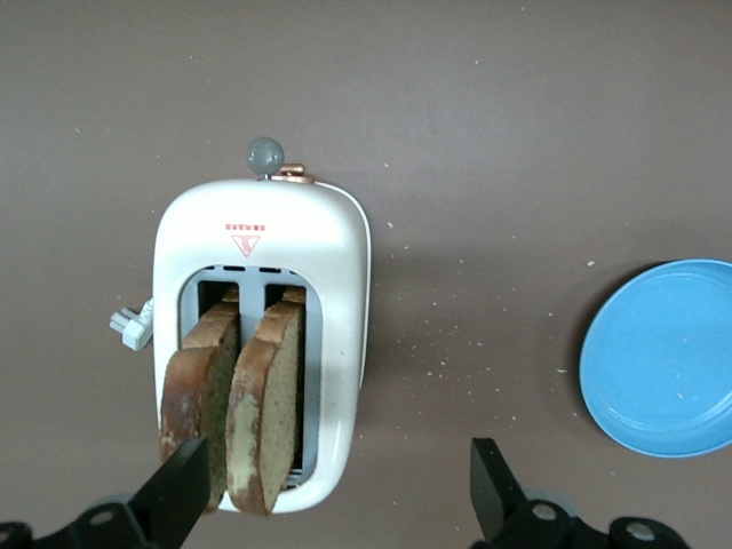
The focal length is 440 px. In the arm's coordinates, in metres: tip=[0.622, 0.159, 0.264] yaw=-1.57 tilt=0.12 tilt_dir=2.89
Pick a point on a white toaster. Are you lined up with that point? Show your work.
White toaster: at (341, 355)
Going straight down, the gripper lands at: (359, 339)
Gap right in the image ≈ -0.011 m
Gap up in the image ≈ -0.008 m
Image right, in the arm's axes = (cos(yaw), sin(yaw)) = (cos(-1.57), sin(-1.57)) = (0.001, -1.000)
Image up, in the arm's axes = (-sin(yaw), cos(yaw)) = (1.000, 0.001)
Move = gap right * image right + gap up * image up = -0.011 * (0.001, -1.000) + (-0.008) * (1.000, 0.001) = (-0.008, 0.011) m
Target = tip + move = (0.622, 0.159) + (-0.008, 0.011) = (0.614, 0.170) m
Distance to move = sqrt((-0.008)^2 + 0.011^2) = 0.014 m
Lined up (within 0.02 m)? 0.014 < 0.02, so yes
